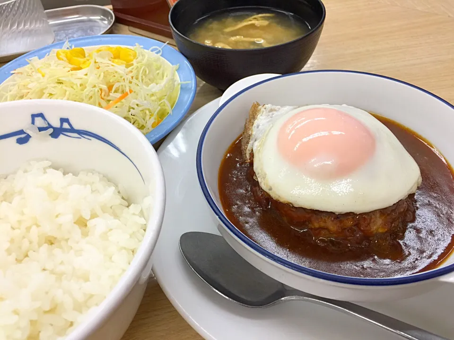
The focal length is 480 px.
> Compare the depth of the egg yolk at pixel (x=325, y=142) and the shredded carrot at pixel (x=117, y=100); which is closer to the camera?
egg yolk
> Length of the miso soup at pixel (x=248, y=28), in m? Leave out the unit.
0.095
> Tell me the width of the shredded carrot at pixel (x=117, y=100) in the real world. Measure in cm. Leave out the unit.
0.3
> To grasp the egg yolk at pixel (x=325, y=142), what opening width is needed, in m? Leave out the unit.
0.049
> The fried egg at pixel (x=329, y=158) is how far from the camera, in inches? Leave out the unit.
9.4
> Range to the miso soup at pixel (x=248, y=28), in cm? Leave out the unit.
38.3
